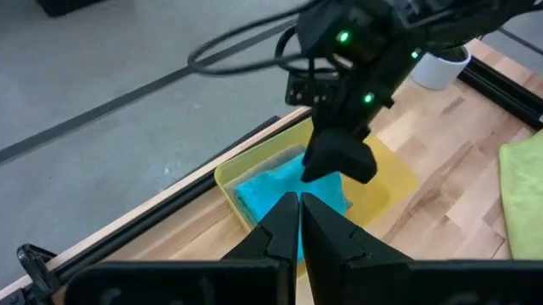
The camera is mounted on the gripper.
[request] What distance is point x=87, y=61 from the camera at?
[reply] 174.3 centimetres.
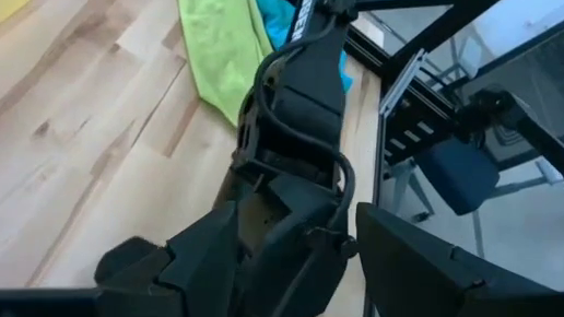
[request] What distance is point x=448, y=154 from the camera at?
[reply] 151.9 centimetres.
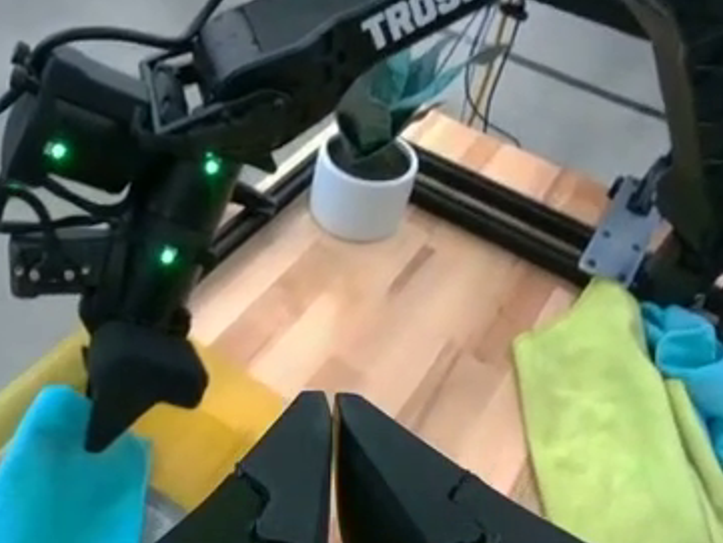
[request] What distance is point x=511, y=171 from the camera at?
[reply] 79.6 centimetres.
